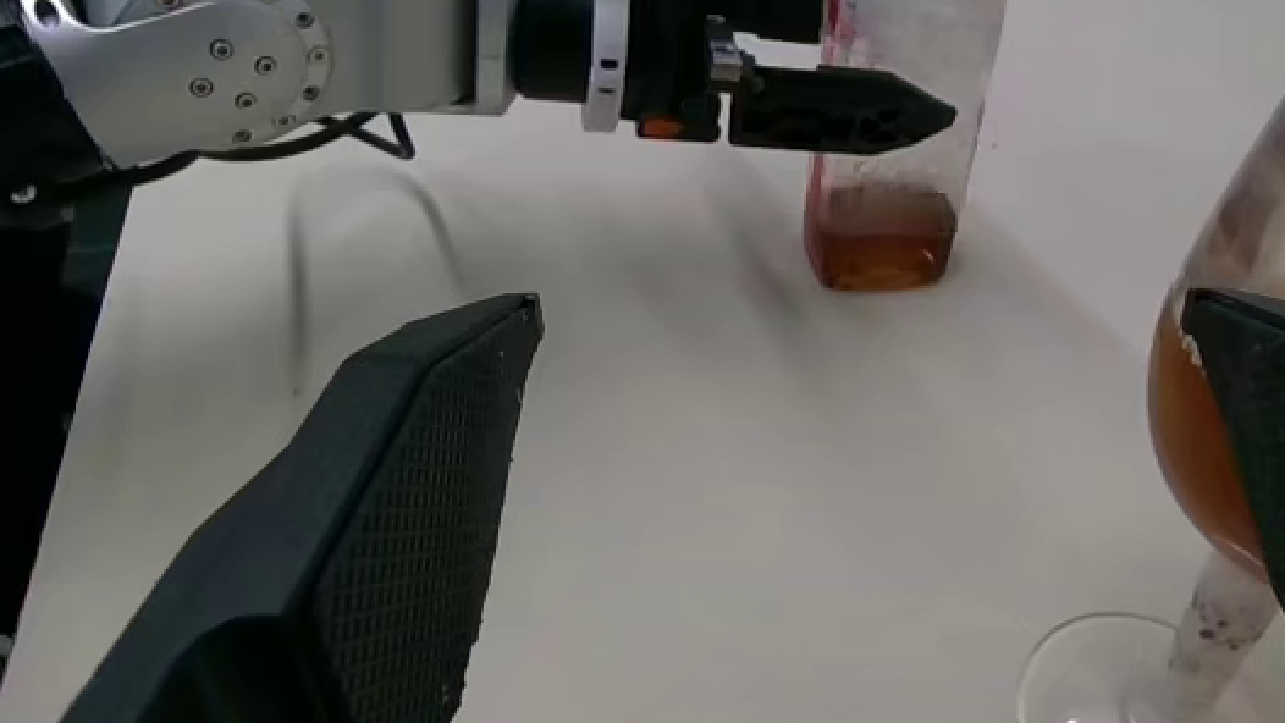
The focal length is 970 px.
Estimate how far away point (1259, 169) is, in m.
0.160
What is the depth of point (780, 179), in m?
0.438
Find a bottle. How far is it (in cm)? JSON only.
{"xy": [910, 64], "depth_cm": 32.6}
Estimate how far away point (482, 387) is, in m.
0.086
